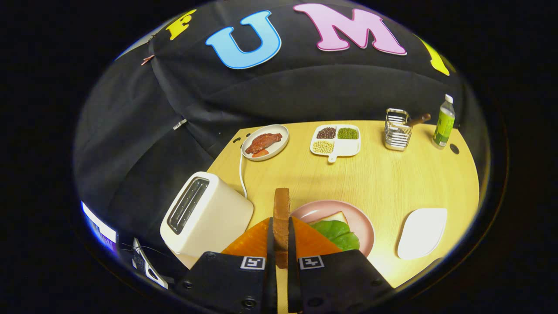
Find the real distance, not the image one, between the table at [392, 183] and the bottom bread at [335, 216]. A rough figure will do. Spell it out.
Eighteen centimetres
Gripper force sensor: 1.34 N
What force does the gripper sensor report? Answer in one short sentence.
The gripper force sensor reads 1.34 N.
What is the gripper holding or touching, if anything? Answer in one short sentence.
It is holding a brown slice that looks like bread, seen edge-on.
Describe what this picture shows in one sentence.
A fisheye view from a gripper shows a wooden table set with a toaster, several dishes of food and a bottle, with big colourful letters on a dark backdrop behind it.
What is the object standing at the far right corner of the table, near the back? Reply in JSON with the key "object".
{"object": "green bottle"}
